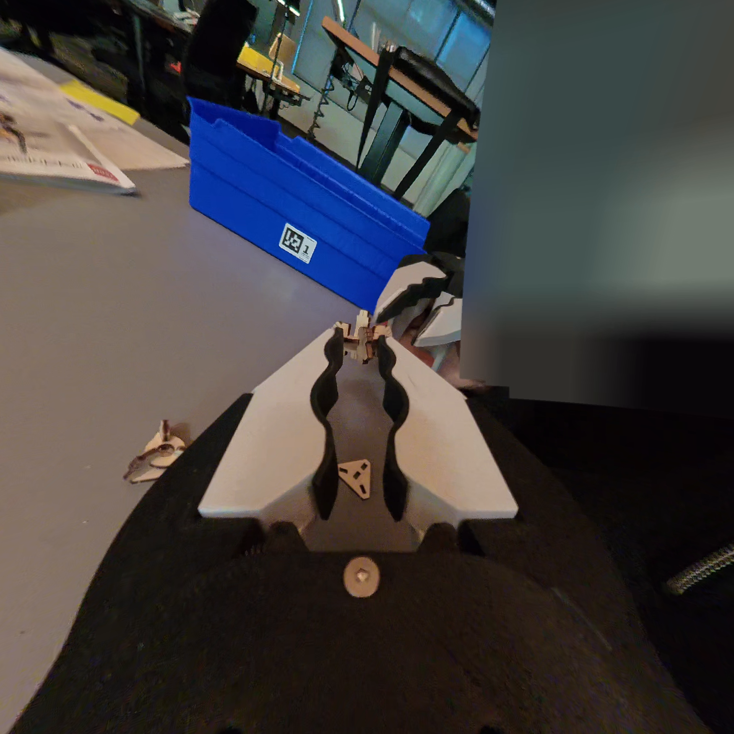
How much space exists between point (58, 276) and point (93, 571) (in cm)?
19.4

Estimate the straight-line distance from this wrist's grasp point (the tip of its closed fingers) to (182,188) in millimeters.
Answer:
393

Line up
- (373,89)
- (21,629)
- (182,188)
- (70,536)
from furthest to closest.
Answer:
(373,89)
(182,188)
(70,536)
(21,629)

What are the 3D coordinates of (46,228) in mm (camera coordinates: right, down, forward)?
(-242, -104, 232)

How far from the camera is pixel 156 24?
67.85 inches

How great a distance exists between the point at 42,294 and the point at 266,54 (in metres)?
6.132

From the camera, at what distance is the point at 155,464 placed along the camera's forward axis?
0.483ft

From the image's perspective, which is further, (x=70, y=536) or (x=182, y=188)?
(x=182, y=188)

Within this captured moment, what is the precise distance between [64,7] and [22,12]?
21.0cm

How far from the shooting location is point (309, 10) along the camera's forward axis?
4859 mm

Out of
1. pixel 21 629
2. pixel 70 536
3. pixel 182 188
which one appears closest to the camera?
pixel 21 629

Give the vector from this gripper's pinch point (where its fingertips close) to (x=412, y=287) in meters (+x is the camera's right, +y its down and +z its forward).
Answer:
(0.027, -0.033, 0.033)

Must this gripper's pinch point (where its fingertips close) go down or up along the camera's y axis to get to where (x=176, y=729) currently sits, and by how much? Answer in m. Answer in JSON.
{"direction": "down", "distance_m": 0.057}

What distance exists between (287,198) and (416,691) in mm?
379

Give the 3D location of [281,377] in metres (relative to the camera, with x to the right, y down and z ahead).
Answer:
(-0.028, 0.003, 0.102)

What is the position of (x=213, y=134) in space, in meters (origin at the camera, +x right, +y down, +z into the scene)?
(-0.155, -0.234, 0.310)

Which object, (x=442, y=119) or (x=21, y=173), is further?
(x=442, y=119)

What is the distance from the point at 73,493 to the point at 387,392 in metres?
0.144

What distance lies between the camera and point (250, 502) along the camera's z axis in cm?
6.5

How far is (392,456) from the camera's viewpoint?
7.6cm

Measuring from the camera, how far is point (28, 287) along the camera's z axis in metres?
0.191

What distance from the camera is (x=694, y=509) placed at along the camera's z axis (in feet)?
0.531

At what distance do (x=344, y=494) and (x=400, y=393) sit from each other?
126mm

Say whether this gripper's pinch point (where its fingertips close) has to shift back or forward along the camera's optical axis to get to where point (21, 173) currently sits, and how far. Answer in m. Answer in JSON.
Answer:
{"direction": "forward", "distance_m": 0.099}

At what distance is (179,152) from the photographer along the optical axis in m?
0.465

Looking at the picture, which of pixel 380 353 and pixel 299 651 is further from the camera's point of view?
pixel 380 353

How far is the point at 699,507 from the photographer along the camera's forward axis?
0.161 metres
